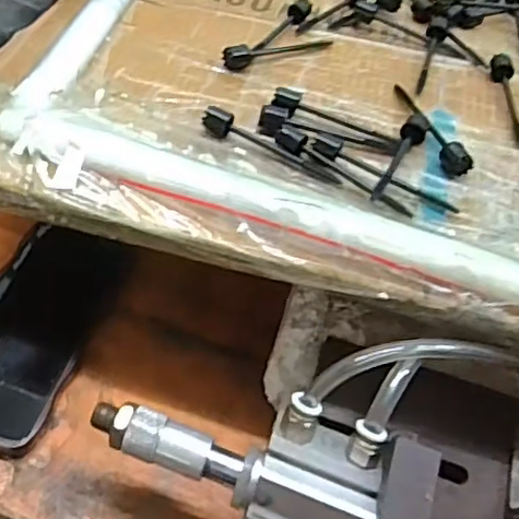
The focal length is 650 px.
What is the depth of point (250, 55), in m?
0.443
